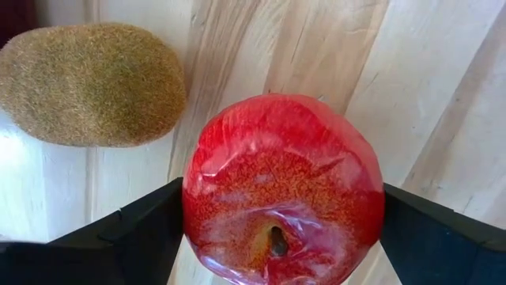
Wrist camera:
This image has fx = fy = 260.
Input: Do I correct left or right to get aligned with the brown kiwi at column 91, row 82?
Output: Left
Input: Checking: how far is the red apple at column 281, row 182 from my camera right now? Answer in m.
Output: 0.078m
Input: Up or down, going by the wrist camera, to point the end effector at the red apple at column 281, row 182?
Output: Up
